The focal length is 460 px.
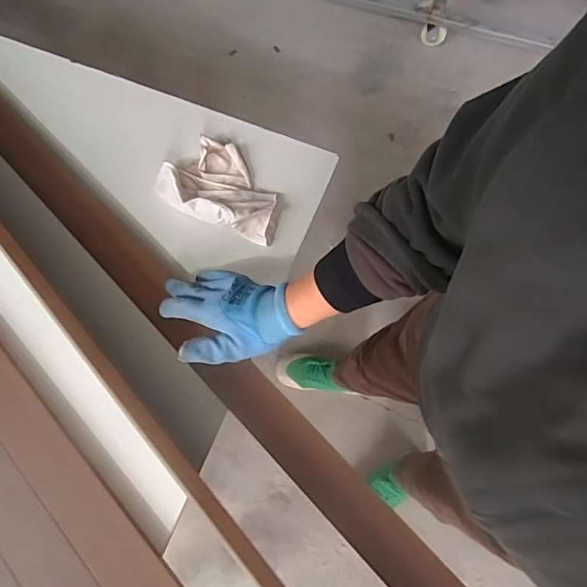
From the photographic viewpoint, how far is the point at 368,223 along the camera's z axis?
0.44m

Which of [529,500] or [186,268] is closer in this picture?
[529,500]

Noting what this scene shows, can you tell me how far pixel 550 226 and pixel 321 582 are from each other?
1.27 m

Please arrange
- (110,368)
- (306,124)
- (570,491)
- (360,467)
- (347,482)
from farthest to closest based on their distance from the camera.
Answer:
(306,124)
(360,467)
(347,482)
(110,368)
(570,491)

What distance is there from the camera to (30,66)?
2.380 ft

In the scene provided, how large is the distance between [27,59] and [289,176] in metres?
0.52

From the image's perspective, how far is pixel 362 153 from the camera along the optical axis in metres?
1.68

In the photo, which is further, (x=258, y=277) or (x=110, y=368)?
(x=258, y=277)

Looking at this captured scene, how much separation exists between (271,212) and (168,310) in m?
0.21

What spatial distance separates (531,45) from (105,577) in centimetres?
212.2

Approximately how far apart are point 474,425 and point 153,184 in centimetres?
53.5

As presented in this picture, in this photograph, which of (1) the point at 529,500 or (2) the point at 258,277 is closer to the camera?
(1) the point at 529,500

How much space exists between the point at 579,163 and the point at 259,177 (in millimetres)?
530

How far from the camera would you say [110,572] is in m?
0.49

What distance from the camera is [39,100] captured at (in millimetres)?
718

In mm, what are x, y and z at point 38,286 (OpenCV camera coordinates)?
(-296, -9, 502)

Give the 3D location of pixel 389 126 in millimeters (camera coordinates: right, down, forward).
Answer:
(356, -640, 1759)

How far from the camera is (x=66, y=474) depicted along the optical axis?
20.61 inches

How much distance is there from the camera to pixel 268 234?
651 millimetres

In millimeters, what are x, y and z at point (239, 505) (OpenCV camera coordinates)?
(-152, 551, 1253)

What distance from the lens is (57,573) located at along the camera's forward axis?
48.6 cm

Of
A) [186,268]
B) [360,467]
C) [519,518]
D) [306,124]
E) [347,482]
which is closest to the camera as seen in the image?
[519,518]

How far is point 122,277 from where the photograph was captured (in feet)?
1.95
